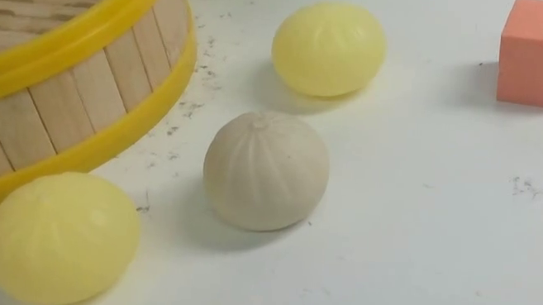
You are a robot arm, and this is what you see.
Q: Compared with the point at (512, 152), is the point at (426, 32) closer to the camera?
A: no
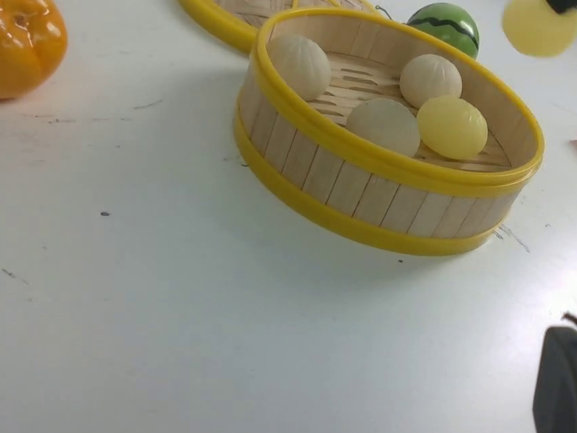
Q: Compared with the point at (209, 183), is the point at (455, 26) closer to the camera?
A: no
